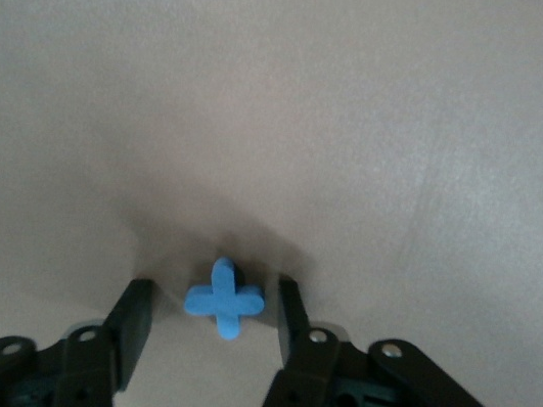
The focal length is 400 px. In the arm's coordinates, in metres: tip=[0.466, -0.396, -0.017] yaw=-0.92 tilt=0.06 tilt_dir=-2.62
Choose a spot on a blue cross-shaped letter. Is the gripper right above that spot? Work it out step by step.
Blue cross-shaped letter: pixel (225, 300)
Spot straight below the gripper: (212, 315)
Offset right in the image ≈ 0.007 m
Offset up in the image ≈ 0.015 m
Image right, in the arm's axes = (cos(yaw), sin(yaw)) = (cos(-0.92), sin(-0.92)) = (0.606, -0.796)
Image up, in the arm's axes = (-sin(yaw), cos(yaw)) = (0.796, 0.606)
Move = offset right × image right + offset up × image up = 0.007 × (0.606, -0.796) + 0.015 × (0.796, 0.606) = (0.016, 0.004) m
Target = tip + move = (0.466, -0.396) + (0.016, 0.004) = (0.482, -0.392) m
Distance to move = √(0.016² + 0.004²) = 0.016 m
Lined up (within 0.02 m)? 0.016 < 0.02, so yes
